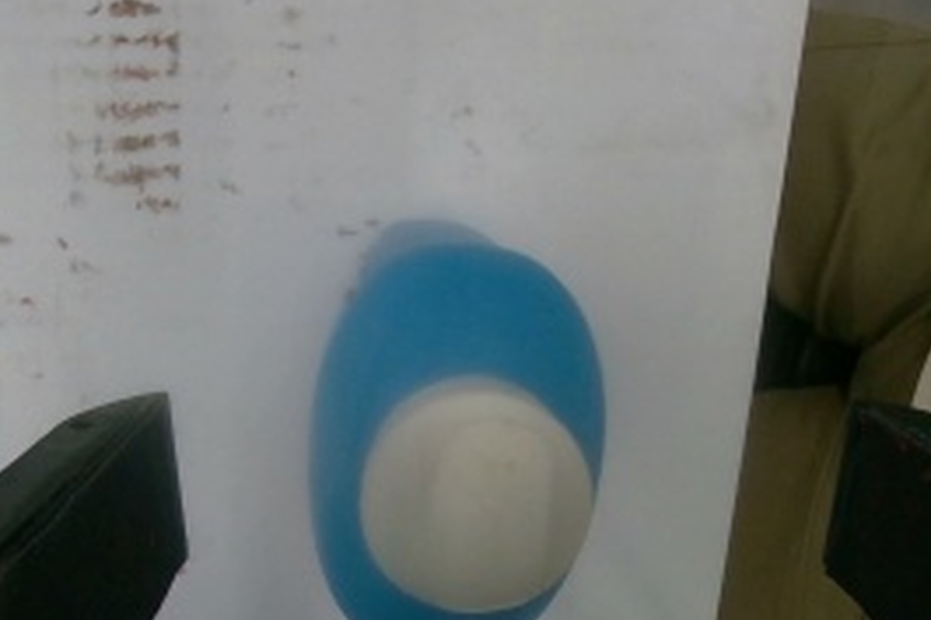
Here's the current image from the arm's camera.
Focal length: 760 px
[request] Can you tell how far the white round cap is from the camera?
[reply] roughly 9.6 cm
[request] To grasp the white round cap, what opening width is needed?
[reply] roughly 3.1 cm
